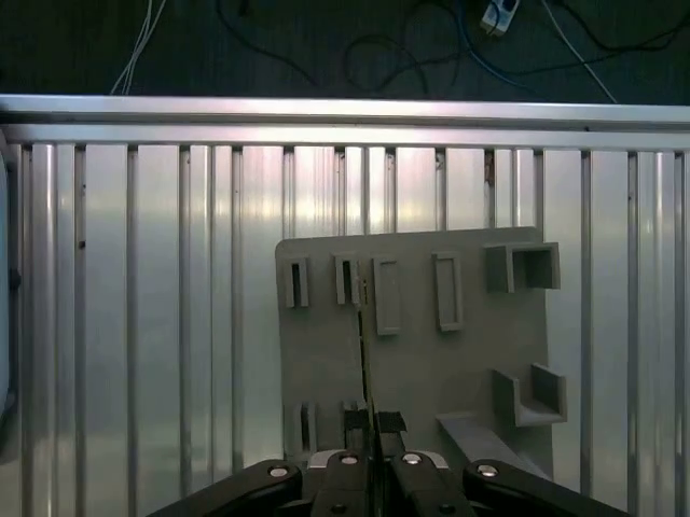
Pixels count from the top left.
Q1. I'd like the distance from the camera to the grey holder tray at (x=431, y=367).
[A] 62.2 centimeters [B] 32.7 centimeters [C] 118.0 centimeters
A1. B

Q2. I'd like the distance from the camera to the spot at (x=252, y=364).
[A] 15.5 centimeters [B] 148.5 centimeters [C] 69.9 centimeters [D] 32.9 centimeters
A2. D

Q3. I'd like the distance from the camera to the spot at (x=663, y=179).
[A] 34.4 centimeters [B] 17.5 centimeters
A3. A

Q4. I'd like the distance from the camera to the spot at (x=235, y=79).
[A] 425.4 centimeters [B] 177.9 centimeters [C] 275.1 centimeters [D] 115.0 centimeters
A4. D

Q5. I'd like the distance from the camera to the spot at (x=81, y=269).
[A] 15.1 centimeters [B] 71.1 centimeters [C] 6.9 centimeters [D] 32.7 centimeters
A5. D

Q6. I'd like the distance from the camera to the spot at (x=353, y=252).
[A] 18.1 centimeters [B] 10.6 centimeters [C] 31.1 centimeters
A6. C

